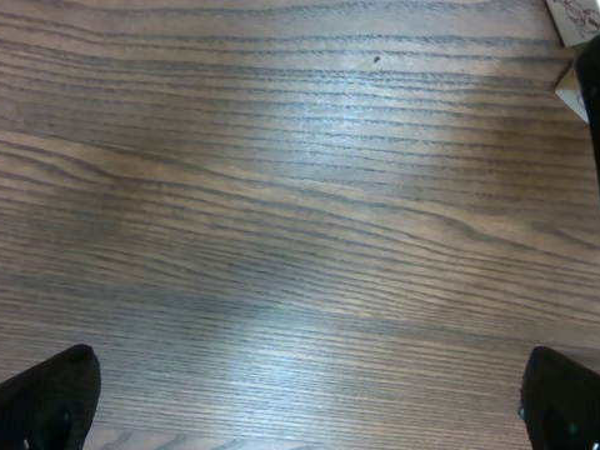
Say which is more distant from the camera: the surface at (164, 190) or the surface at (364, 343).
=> the surface at (364, 343)
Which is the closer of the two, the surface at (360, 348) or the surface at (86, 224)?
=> the surface at (86, 224)
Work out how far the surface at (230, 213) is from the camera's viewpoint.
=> about 0.212 metres
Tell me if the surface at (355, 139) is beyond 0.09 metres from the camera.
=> yes
